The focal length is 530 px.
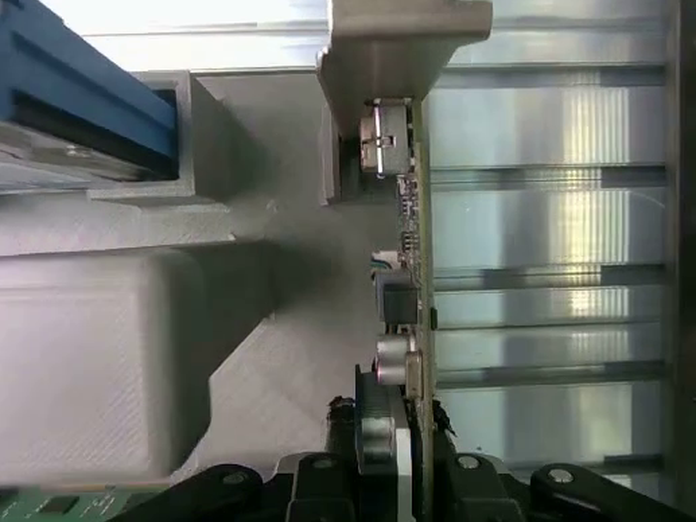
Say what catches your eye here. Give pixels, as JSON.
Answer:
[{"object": "upright gpu", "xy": [409, 241]}]

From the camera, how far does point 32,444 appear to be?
0.065m

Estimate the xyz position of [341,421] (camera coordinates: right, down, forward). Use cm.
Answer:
(-0.2, 4.2, 13.7)

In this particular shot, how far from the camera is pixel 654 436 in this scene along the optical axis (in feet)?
0.699

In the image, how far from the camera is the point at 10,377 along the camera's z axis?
0.211ft

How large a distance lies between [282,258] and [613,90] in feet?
0.479

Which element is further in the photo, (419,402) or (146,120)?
(146,120)

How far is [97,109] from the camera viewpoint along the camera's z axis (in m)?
0.117

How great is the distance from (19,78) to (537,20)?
0.184m

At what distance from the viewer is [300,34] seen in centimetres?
20.5

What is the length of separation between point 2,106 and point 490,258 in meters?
0.169

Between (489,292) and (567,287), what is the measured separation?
0.032 meters

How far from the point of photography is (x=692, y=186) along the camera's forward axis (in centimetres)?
19.0

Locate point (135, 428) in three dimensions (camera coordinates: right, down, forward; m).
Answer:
(-0.026, 0.020, 0.065)

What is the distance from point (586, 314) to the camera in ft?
0.693

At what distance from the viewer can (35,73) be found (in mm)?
93

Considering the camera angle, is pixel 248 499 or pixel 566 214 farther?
pixel 566 214
